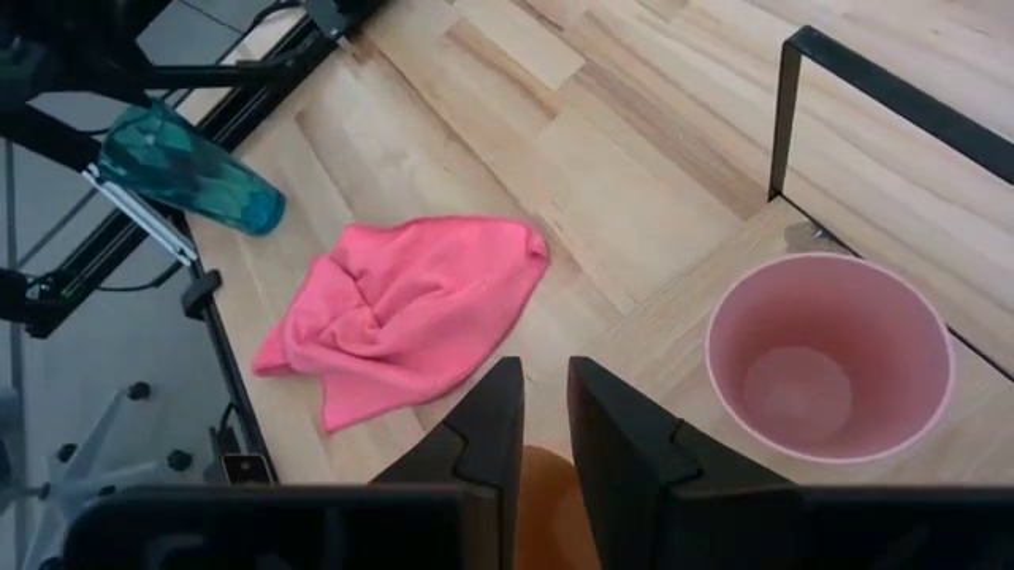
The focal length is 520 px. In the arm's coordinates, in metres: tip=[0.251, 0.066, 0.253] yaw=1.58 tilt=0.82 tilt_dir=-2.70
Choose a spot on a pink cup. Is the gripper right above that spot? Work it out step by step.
Pink cup: pixel (829, 377)
Going straight down, the gripper lands at: (689, 451)
Gap right in the image ~ 0.082 m
Gap up in the image ~ 0.033 m
Image right, in the arm's axes = (cos(yaw), sin(yaw)) = (cos(1.58), sin(1.58)) = (-0.009, 1.000)
Image up, in the arm's axes = (-sin(yaw), cos(yaw)) = (-1.000, -0.009)
Move = gap right * image right + gap up * image up = 0.082 * (-0.009, 1.000) + 0.033 * (-1.000, -0.009) = (-0.034, 0.082) m
Goal = tip + move = (0.251, 0.066) + (-0.034, 0.082) = (0.217, 0.148) m
Distance to move = sqrt((-0.034)**2 + 0.082**2) = 0.089 m
Lined up (within 0.02 m)? 0.089 >= 0.02, so no
